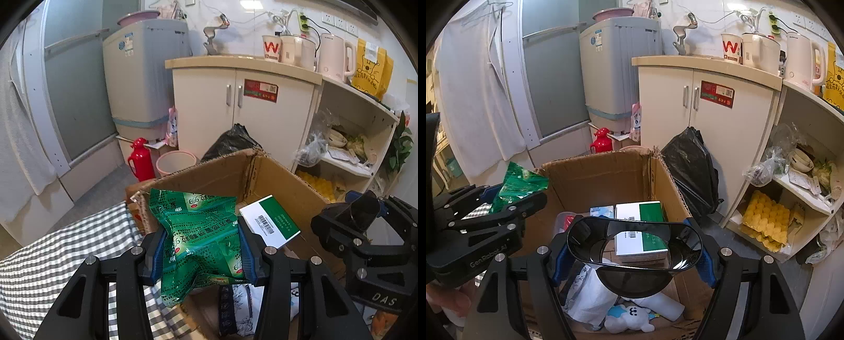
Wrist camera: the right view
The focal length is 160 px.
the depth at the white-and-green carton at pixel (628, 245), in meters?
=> 0.217 m
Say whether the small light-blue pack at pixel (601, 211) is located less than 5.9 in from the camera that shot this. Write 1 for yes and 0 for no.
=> 0
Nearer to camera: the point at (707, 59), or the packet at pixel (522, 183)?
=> the packet at pixel (522, 183)
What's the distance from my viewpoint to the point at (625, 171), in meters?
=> 0.302 m
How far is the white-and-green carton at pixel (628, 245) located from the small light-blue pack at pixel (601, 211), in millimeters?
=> 132 mm
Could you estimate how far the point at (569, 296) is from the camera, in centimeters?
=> 17.7 cm
